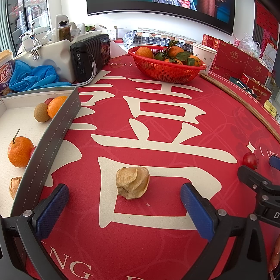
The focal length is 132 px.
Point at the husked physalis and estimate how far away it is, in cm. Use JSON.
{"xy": [132, 183], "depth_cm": 9.3}
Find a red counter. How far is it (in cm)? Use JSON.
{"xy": [171, 134], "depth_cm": 15.3}
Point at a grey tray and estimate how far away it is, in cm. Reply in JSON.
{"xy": [57, 120], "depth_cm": 12.9}
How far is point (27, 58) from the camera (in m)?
0.18
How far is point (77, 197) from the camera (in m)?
0.11
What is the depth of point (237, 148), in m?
0.14
